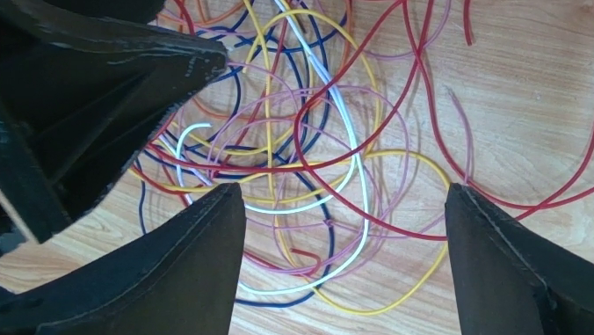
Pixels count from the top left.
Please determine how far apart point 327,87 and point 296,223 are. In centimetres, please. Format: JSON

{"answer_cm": 7.6}

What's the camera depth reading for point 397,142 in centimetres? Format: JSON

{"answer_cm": 26.7}

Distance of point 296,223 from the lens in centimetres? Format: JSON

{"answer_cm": 30.6}

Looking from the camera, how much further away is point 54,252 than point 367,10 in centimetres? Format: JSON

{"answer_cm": 14.7}

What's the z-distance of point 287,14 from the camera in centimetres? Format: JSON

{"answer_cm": 27.4}

